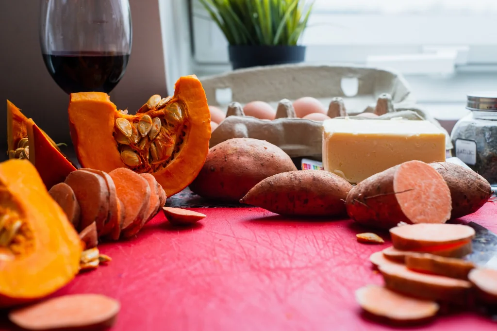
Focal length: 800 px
[request] depth of the pumpkin wedge located at (145, 134)
A rough figure will do.
[reply] 32 inches
[request] The block of cheese located at (378, 145) or the brown egg located at (308, 106), farther from camera?
[reply] the brown egg
[request] How far does the camera sit from the sweet potato located at (301, 193)? A rough figure will do.
[reply] 30 inches
[request] Tell me the depth offset from the sweet potato round slice located at (68, 313) to the black plant pot located at (265, 55). A rough figure will do.
[reply] 26 inches
[request] Given the spot at pixel (138, 37) and the spot at pixel (12, 280), return the one farther from the camera.
[reply] the spot at pixel (138, 37)
[request] At what distance from the camera does the spot at pixel (344, 260) appear? A rough figure will do.
[reply] 26 inches
[request] camera to the spot at pixel (312, 85) distance pls
A rough figure will do.
[reply] 47 inches
[request] Estimate, in the real 3D scene, the distance from the brown egg located at (308, 106) to the black plant pot located at (265, 55). A rough figure will do.
[reply] 9 inches
